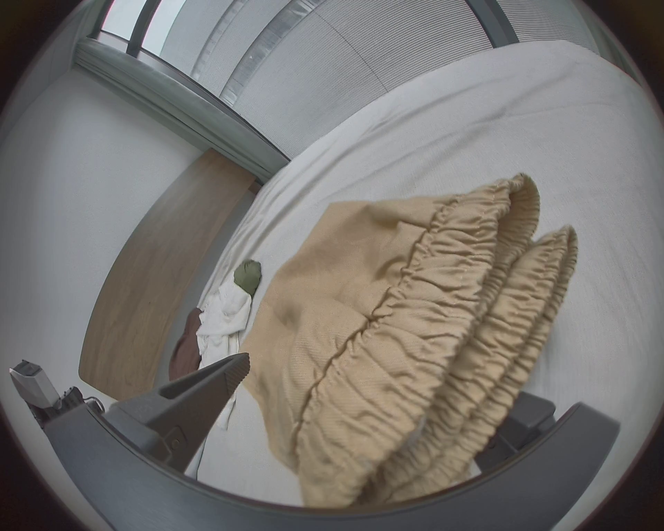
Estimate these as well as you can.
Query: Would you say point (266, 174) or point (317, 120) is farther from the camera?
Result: point (266, 174)
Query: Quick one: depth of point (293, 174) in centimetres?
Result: 68.2
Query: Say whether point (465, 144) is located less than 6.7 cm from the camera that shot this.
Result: No.
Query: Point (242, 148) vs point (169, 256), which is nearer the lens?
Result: point (169, 256)
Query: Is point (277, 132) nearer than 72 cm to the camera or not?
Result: No.
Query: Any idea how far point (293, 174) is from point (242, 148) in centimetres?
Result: 56.7
